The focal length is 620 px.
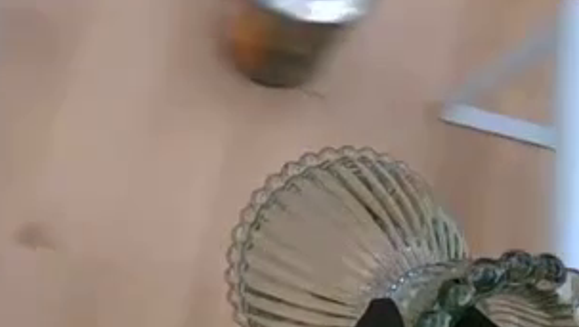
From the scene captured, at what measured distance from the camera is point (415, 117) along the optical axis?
0.43m

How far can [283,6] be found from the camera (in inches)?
12.71

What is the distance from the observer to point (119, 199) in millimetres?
367

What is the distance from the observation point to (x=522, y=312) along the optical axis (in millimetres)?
116

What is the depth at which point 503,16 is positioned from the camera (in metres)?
0.47

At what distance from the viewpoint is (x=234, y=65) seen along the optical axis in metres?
0.40

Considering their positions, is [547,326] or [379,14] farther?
[379,14]

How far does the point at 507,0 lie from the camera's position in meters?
0.47

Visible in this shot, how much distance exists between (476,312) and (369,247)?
0.05m

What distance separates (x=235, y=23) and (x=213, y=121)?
0.06 metres

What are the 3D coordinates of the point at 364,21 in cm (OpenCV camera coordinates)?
(5.2, -9.6, 43.6)

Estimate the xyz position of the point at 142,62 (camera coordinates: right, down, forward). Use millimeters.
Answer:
(-85, -59, 391)

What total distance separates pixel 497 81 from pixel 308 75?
152 millimetres

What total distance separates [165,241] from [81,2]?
5.84 inches

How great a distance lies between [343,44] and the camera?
428 millimetres

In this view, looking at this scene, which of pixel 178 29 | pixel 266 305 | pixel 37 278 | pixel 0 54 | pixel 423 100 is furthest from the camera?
pixel 423 100

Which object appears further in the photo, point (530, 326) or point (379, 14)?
point (379, 14)

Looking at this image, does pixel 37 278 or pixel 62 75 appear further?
pixel 62 75

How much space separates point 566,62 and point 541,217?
0.18 meters

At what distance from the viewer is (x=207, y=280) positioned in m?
0.37

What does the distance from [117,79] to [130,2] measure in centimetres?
4.9

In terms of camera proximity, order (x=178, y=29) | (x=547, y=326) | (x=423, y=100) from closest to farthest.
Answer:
(x=547, y=326)
(x=178, y=29)
(x=423, y=100)

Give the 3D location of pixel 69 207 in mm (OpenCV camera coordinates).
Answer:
(-120, 25, 360)
